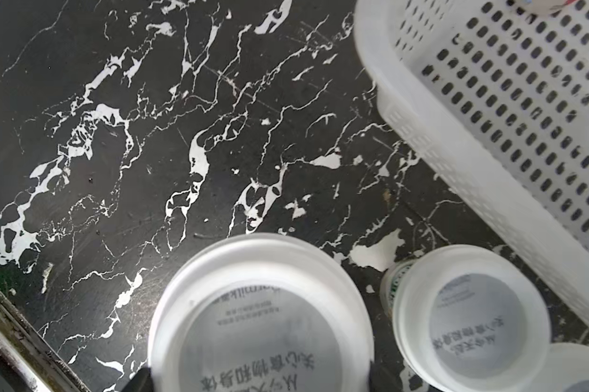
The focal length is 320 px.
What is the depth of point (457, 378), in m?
0.16
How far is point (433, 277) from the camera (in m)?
0.17
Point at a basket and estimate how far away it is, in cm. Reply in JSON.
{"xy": [566, 116], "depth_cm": 23.8}
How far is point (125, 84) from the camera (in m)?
0.25
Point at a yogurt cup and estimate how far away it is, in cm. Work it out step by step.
Pixel: (465, 309)
Opposite edges: (399, 348), (541, 298)
Apparent span = √((541 - 399)² + (348 - 298)²) = 151 px
Physical span ≈ 7.3 cm
Depth = focal length · physical span / apparent span = 320 · 7.3 / 151 = 15.5 cm
